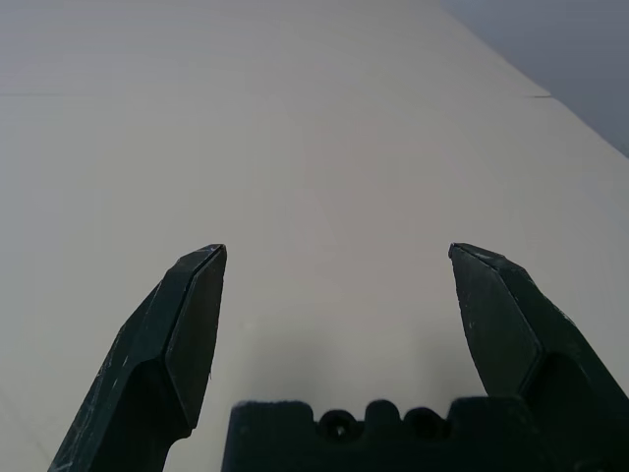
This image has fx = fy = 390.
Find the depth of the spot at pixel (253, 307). 20.1 centimetres
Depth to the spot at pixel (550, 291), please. 21.5 centimetres
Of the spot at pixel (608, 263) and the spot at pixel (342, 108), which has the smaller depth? The spot at pixel (608, 263)
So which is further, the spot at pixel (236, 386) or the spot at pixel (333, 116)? The spot at pixel (333, 116)
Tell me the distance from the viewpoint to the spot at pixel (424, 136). 34.8 centimetres
